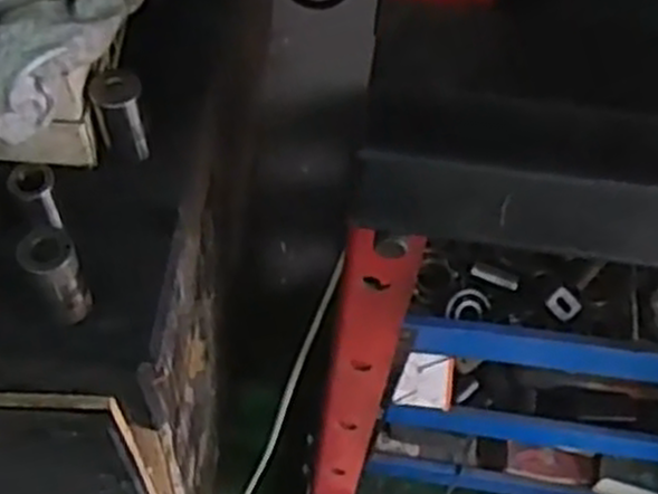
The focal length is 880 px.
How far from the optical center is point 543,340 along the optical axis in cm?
92.0

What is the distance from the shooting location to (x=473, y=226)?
49.2 centimetres

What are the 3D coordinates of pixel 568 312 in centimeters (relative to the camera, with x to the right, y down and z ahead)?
(24.7, 6.8, 91.3)

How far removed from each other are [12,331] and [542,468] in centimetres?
97.8

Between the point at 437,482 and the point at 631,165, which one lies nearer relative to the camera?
the point at 631,165

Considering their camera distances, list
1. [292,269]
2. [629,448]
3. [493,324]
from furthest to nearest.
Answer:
[292,269] → [629,448] → [493,324]

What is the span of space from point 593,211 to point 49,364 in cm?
31.4

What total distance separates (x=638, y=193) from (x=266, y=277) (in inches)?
38.69

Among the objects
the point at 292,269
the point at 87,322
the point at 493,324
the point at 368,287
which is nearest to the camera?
the point at 87,322

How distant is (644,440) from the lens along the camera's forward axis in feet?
3.63

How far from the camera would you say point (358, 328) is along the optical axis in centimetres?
70.7

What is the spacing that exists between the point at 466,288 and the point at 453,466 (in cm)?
45.7

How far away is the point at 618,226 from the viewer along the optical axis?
1.619ft

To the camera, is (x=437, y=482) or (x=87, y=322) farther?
(x=437, y=482)

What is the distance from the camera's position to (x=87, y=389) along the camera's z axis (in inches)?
19.18

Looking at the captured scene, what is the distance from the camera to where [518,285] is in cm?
92.9

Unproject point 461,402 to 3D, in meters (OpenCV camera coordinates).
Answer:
(0.169, 0.199, 1.123)

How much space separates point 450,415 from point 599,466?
0.963ft

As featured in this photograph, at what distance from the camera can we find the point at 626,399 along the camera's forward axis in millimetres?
1113

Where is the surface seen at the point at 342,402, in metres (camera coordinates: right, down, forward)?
(0.013, 0.151, 0.850)

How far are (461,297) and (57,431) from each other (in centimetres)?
51.2

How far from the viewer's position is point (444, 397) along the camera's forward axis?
3.492 ft
